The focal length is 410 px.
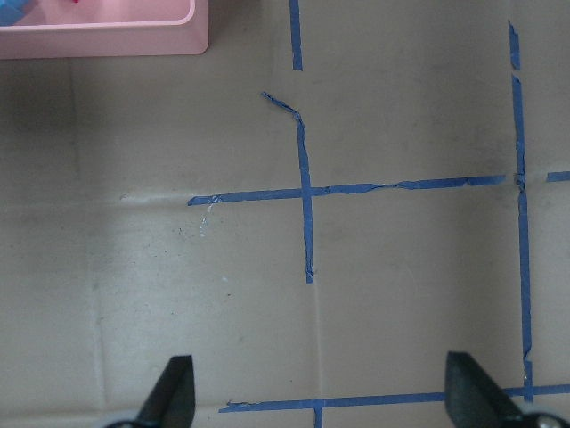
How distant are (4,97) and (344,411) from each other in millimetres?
522

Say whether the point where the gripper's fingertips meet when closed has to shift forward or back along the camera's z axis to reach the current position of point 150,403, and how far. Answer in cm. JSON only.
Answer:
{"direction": "back", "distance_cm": 4.6}

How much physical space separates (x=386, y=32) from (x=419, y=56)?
1.75 inches

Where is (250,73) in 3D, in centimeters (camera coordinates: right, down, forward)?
(-4.0, -15.5, 45.6)

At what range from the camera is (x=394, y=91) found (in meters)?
0.454

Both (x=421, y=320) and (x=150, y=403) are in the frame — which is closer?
(x=150, y=403)

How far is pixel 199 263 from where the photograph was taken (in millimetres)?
467

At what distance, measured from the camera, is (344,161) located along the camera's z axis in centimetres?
45.9

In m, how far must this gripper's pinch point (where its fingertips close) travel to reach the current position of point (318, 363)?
0.330

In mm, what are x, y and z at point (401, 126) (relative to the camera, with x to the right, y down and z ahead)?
(126, -97, 456)

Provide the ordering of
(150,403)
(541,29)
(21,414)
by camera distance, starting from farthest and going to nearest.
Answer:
(21,414), (541,29), (150,403)

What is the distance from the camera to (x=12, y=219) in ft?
1.538

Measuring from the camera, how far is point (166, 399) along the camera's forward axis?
11.6 centimetres

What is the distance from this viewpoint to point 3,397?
478mm

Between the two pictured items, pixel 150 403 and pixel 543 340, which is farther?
pixel 543 340

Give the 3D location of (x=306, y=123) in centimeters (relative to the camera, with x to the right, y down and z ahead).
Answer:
(2.2, -10.0, 45.8)

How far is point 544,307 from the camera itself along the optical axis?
1.517 ft

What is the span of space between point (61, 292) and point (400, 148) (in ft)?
1.360

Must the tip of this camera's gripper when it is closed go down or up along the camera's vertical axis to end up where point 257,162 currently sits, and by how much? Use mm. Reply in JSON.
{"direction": "up", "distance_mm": 115}

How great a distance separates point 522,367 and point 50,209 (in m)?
0.563

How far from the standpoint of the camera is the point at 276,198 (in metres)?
0.462

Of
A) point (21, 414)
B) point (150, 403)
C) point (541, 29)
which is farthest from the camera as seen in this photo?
point (21, 414)

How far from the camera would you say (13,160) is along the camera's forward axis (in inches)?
18.34

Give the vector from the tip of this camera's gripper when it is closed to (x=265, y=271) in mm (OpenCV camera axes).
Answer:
(-35, 7, 306)

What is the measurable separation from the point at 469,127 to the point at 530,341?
249mm

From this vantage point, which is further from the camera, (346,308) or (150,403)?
(346,308)

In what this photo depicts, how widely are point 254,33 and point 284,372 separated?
38.0 cm
